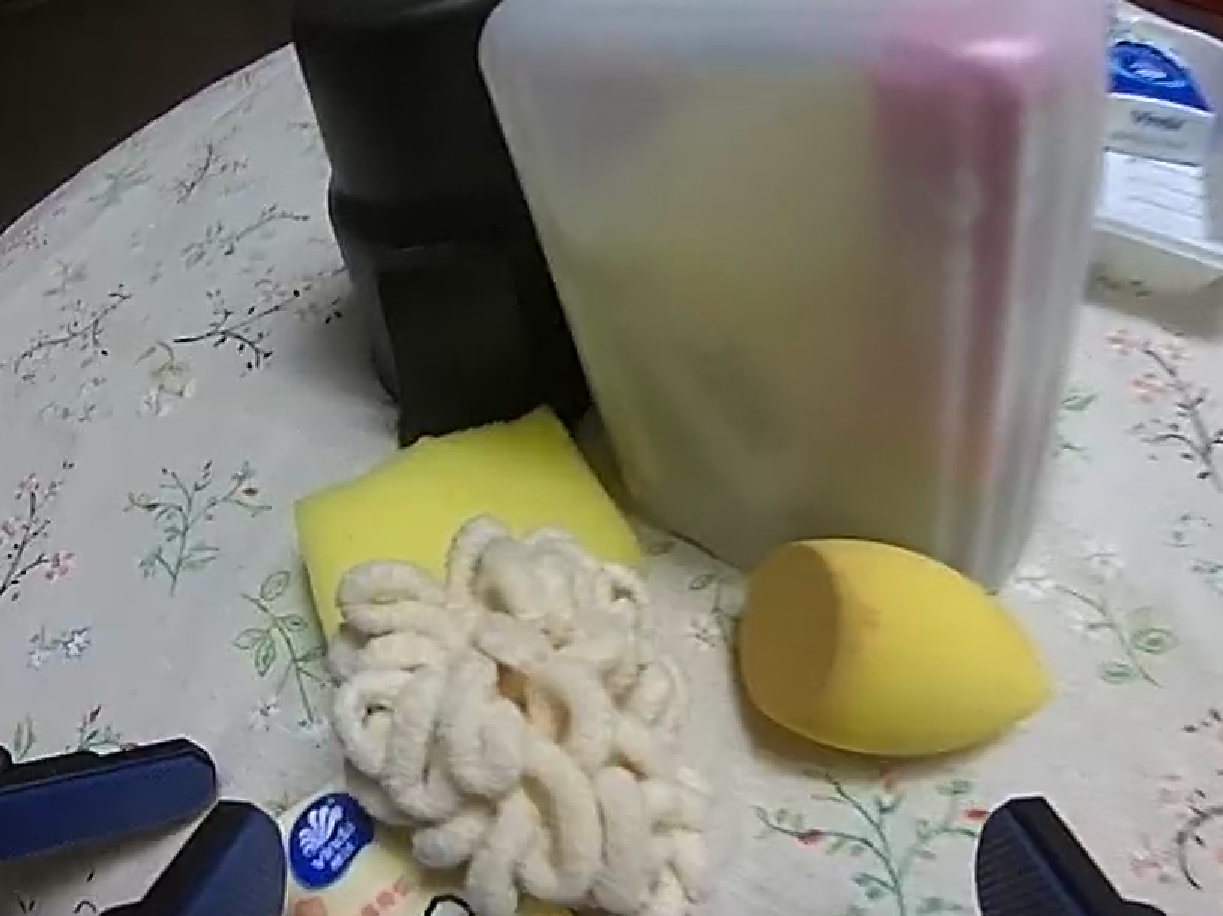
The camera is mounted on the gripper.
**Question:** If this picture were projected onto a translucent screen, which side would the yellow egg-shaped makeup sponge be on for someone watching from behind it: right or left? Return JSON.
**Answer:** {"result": "left"}

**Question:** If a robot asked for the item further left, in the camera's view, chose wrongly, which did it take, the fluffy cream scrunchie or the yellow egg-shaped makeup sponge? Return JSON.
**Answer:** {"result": "the yellow egg-shaped makeup sponge"}

